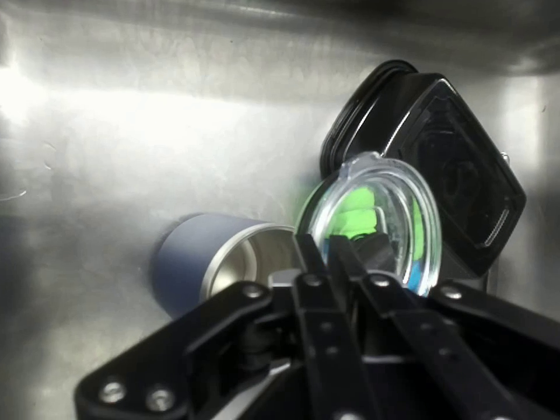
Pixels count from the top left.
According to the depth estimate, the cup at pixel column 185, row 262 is 27 cm from the camera.
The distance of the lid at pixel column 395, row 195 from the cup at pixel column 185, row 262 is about 14 cm.
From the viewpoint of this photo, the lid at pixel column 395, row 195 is 21 cm away.
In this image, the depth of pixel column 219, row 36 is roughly 32 cm.
